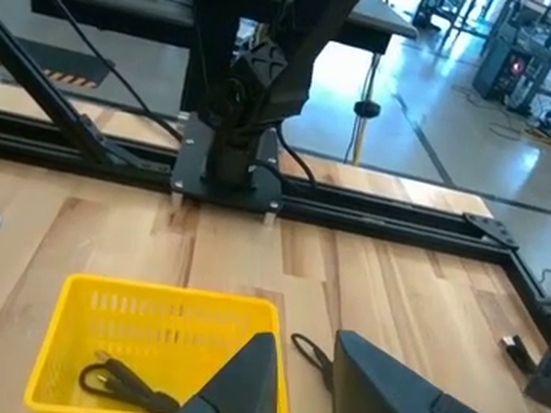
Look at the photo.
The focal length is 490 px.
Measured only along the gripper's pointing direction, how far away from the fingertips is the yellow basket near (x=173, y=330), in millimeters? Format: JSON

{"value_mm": 241}

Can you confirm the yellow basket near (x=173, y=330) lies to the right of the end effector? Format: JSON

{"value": false}

